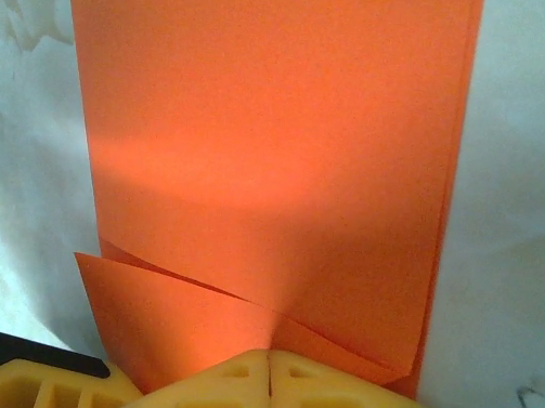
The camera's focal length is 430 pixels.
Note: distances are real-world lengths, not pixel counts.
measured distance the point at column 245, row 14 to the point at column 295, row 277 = 2.0 inches
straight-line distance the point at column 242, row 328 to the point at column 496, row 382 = 2.1 inches
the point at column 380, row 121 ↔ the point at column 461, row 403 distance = 1.8 inches
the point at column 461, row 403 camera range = 2.6 inches
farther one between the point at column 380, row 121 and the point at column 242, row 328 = The point at column 242, row 328
